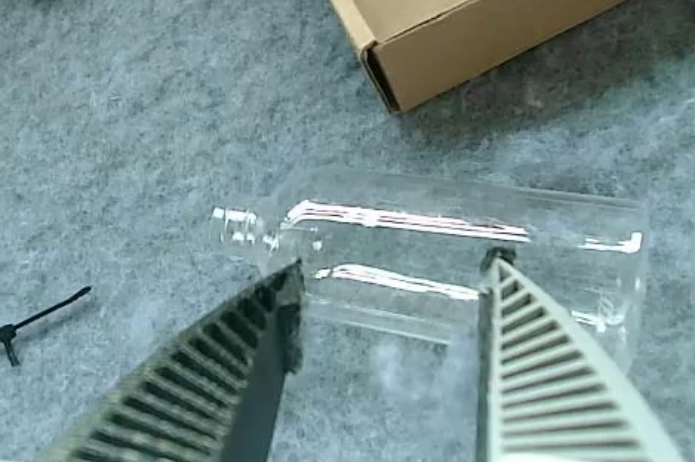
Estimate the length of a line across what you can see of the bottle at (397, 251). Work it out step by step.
Physical span ≈ 12.8 cm
Edges: (211, 225), (642, 287)
Apparent span = √((642 − 211)² + (287 − 225)²) = 435 px
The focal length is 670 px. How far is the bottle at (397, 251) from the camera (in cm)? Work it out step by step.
Depth = focal length × physical span / apparent span = 670 × 12.8 / 435 = 19.7 cm
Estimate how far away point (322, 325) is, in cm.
19.7
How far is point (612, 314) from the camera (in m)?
0.17
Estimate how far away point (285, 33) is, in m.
0.23
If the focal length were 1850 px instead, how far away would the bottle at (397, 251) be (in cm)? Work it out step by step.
Depth = focal length × physical span / apparent span = 1850 × 12.8 / 435 = 54.4 cm
